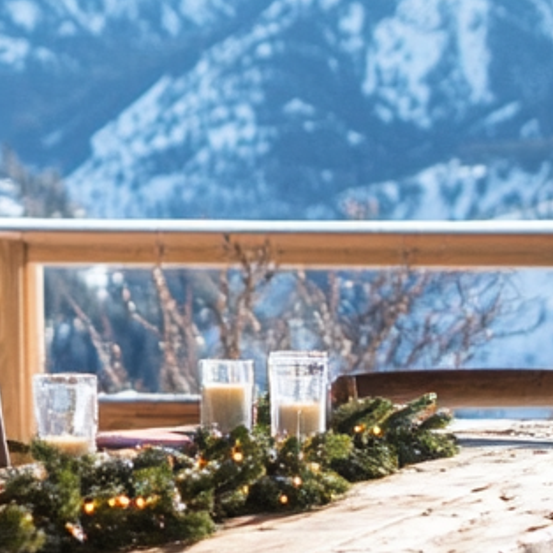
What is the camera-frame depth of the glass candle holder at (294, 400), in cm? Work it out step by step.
Opposite edges: (299, 351), (299, 437)
True size parallel to the image plane ≈ 10.7 cm
Size in the image = 437 − 351 = 86 px
Focal length ≈ 2370 px
Distance = focal length × true size ÷ size in the image = 2370 × 10.7 ÷ 86 = 294.9 cm
